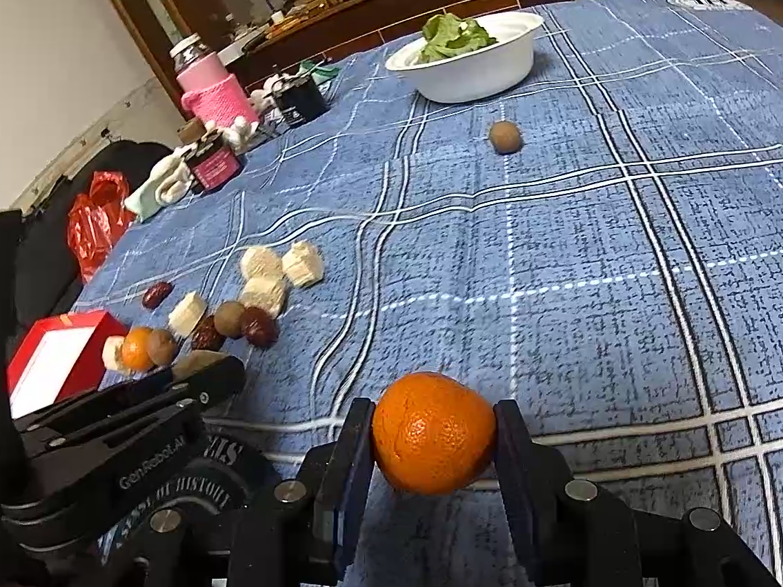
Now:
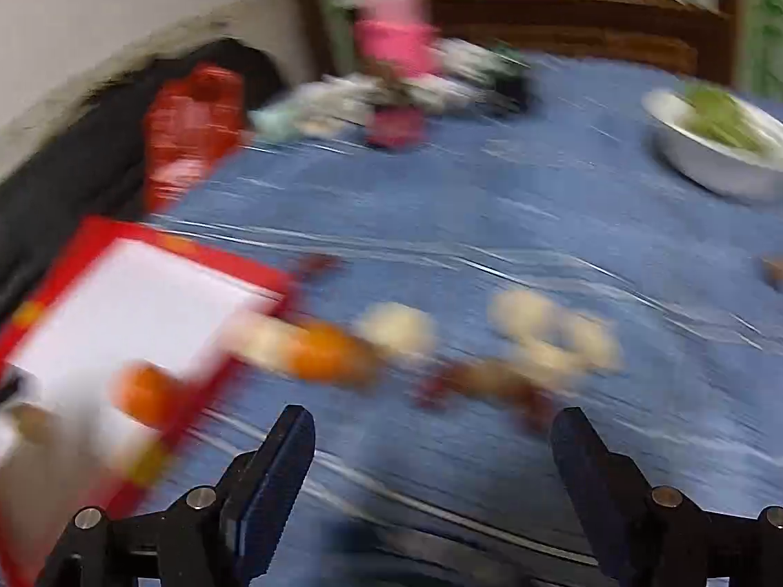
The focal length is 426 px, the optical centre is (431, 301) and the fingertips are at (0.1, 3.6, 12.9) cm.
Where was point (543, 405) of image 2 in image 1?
[266, 322]
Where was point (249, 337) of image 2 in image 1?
[104, 356]
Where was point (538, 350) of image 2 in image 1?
[259, 285]
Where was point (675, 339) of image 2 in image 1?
[376, 235]
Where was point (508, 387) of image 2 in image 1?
[243, 319]
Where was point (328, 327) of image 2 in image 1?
[141, 329]
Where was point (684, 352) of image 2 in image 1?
[384, 242]
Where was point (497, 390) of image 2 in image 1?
[236, 324]
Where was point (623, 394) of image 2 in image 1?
[322, 294]
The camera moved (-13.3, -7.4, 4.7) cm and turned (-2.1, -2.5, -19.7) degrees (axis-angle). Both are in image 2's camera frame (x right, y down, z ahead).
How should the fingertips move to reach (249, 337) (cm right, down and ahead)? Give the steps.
In image 1: (104, 356)
Lens distortion: too large to triangulate
Estimated depth ~ 21.8 cm
Right of the camera ~ -10.0 cm
Down from the camera ~ 2.0 cm
Offset = (right, down, depth) - fingertips = (-10.0, 2.0, 21.8) - (0.1, 3.6, 12.9) = (-10.1, -1.6, 8.9) cm
Between the fingers? no
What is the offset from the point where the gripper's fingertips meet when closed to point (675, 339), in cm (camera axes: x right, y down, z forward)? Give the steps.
In image 1: (376, 235)
Lens distortion: too large to triangulate
Estimated depth ~ 19.9 cm
Right of the camera ~ 12.9 cm
Down from the camera ~ 2.0 cm
Offset = (right, down, depth) - fingertips = (12.9, 2.0, 19.9) - (0.1, 3.6, 12.9) = (12.8, -1.6, 7.0) cm
Between the fingers? no
